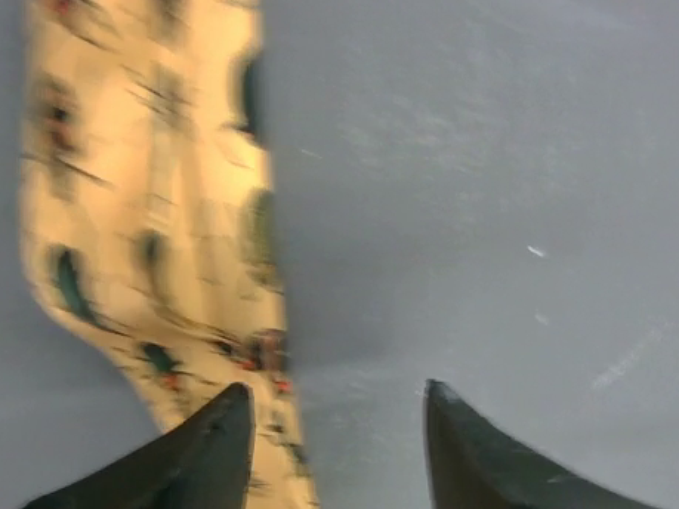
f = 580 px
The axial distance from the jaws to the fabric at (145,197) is 3.4 cm.
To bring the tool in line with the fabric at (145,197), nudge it left.
